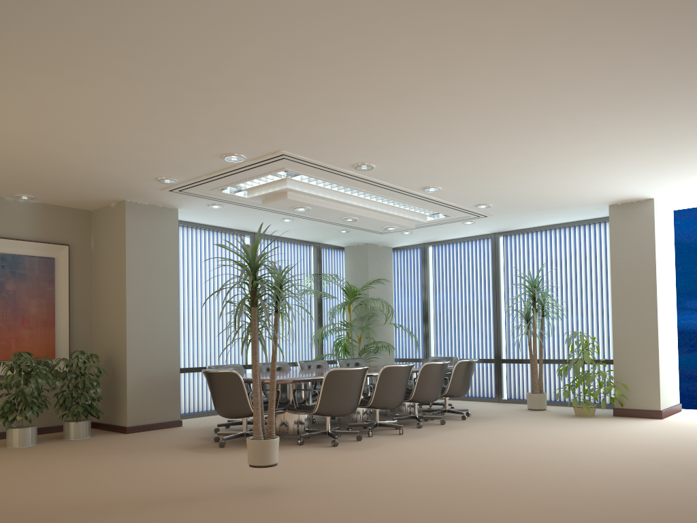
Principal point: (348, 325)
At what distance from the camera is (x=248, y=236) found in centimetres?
1032

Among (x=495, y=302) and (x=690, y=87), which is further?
(x=495, y=302)

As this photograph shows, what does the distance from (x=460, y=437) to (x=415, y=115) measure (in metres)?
3.69

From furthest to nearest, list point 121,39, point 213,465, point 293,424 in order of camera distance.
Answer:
point 293,424 > point 213,465 > point 121,39

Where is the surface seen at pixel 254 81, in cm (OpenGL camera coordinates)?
(-68, 178, -437)

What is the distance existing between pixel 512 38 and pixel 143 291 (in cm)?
579

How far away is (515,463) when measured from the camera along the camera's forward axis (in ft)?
17.9

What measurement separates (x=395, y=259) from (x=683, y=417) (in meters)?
6.07

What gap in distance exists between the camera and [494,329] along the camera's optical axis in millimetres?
10779

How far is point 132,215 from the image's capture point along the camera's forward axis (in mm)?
7896

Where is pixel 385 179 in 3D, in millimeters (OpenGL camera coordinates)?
(438, 1721, -7082)

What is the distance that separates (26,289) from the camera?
7722 millimetres

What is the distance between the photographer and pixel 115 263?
799 centimetres

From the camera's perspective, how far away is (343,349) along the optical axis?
11.3 m

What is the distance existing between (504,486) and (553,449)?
1.77m

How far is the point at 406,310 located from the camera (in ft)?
39.9

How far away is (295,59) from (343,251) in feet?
26.9

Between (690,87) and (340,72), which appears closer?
(340,72)

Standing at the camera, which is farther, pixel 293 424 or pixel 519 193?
pixel 519 193

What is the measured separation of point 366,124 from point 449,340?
6795 millimetres

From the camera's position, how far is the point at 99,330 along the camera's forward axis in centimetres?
827

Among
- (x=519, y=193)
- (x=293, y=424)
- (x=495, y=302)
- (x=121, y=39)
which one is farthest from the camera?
(x=495, y=302)

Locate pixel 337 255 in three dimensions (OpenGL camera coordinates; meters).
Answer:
(-0.21, 1.42, -12.09)
